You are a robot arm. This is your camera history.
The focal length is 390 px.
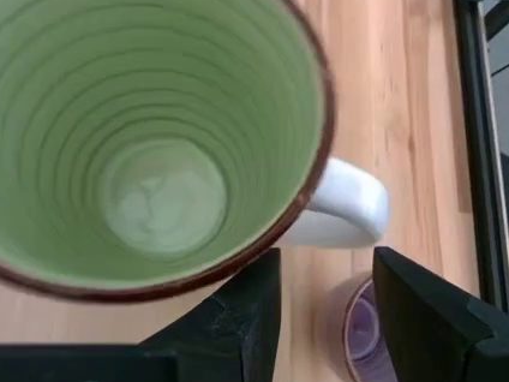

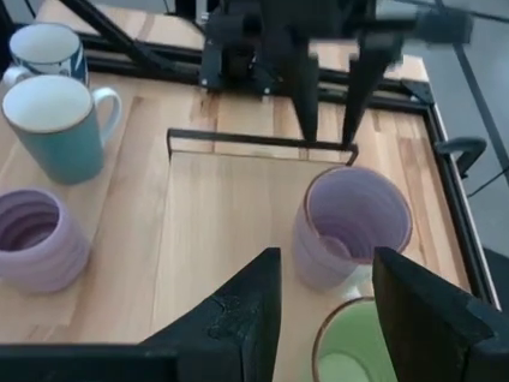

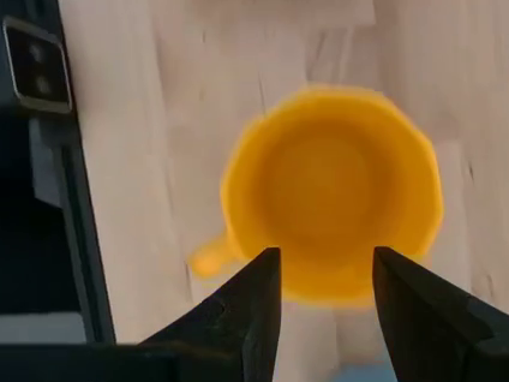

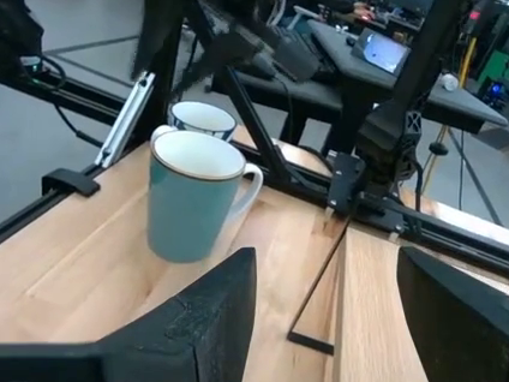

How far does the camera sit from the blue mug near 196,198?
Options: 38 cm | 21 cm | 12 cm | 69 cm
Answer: 38 cm
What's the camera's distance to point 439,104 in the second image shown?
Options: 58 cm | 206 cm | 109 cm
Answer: 206 cm
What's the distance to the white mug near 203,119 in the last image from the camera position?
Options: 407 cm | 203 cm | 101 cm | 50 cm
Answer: 50 cm
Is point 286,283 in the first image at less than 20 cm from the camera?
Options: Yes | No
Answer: No
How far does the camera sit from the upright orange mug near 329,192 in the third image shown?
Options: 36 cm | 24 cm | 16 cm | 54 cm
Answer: 24 cm
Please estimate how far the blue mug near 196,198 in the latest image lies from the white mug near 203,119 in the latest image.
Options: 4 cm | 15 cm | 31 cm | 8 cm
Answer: 15 cm
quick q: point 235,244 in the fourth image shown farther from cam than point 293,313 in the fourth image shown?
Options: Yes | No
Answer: Yes
